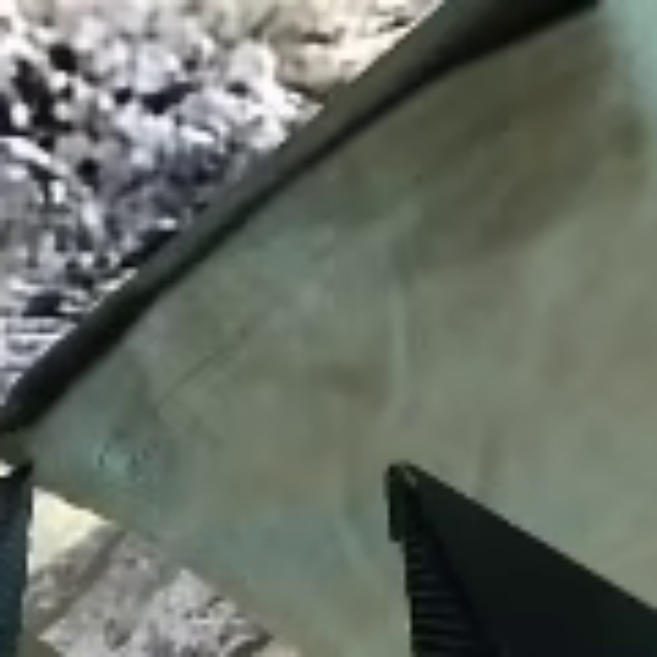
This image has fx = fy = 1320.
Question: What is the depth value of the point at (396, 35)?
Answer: 170 mm.

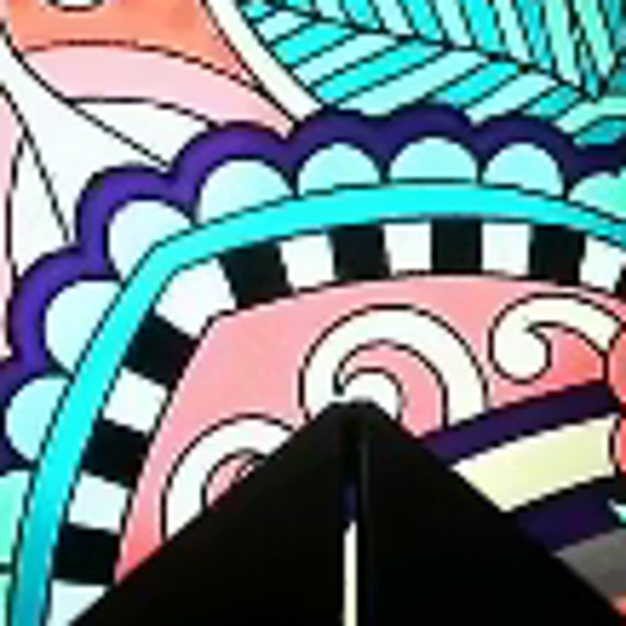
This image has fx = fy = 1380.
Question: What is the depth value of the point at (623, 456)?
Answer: 445 mm.

